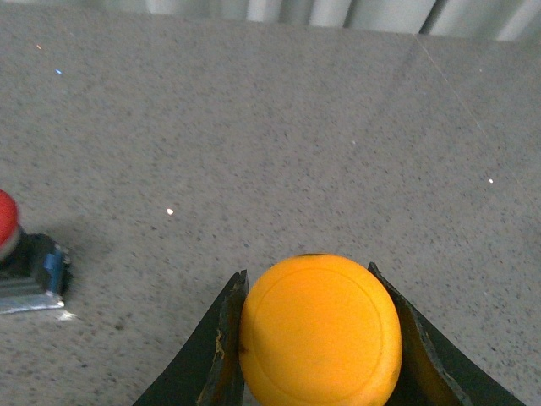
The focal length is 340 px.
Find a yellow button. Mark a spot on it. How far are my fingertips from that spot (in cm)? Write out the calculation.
Where the fingertips would meet: pixel (299, 279), depth ≈ 10.2 cm
Yellow button: pixel (322, 342), depth ≈ 7.1 cm
Forward = object depth - fingertip depth = 7.1 - 10.2 = -3.1 cm
Right of the fingertips ≈ 0.2 cm
Down from the fingertips ≈ 0.7 cm
Total distance = √(forward² + right² + down²) = √((-3.1)² + 0.2² + 0.7²) = 3.2 cm
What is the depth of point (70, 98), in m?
0.287
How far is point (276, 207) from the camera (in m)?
0.260
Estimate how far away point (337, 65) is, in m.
0.401
